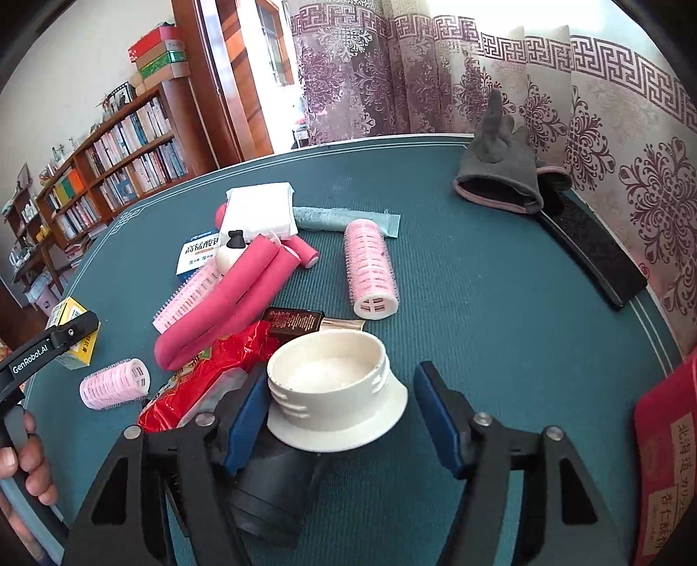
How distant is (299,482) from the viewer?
82 mm

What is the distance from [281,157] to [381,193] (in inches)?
8.21

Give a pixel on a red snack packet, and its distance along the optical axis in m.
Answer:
(204, 375), 0.106 m

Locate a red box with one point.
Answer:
(666,457)

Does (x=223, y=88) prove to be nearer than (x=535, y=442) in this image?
No

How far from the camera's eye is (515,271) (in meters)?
0.163

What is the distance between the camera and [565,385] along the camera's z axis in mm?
106

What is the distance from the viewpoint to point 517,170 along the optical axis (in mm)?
196

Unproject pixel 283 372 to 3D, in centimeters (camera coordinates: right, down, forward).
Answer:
(-2.4, 3.1, 10.4)

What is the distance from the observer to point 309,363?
11.3cm

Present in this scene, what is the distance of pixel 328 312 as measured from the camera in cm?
16.8

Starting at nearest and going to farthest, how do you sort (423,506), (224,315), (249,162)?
(423,506)
(224,315)
(249,162)

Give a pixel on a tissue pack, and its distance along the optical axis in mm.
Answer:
[261, 209], 174 mm

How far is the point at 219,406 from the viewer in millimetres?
81

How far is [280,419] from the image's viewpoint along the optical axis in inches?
3.81

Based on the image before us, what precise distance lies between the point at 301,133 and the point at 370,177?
307.8 cm

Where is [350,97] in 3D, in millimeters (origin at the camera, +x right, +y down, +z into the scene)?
(10, -320, 342)

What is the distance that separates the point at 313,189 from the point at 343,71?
0.778ft

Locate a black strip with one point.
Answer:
[592, 266]

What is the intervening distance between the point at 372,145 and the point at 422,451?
37.7cm

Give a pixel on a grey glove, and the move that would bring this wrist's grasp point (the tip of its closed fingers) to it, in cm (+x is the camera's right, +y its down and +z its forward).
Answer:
(496, 174), offset (13.5, -14.5, 6.1)

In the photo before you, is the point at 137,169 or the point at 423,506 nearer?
the point at 423,506

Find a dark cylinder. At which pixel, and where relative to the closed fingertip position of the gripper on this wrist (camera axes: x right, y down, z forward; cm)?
(270, 496), offset (-2.6, 3.2, -5.9)
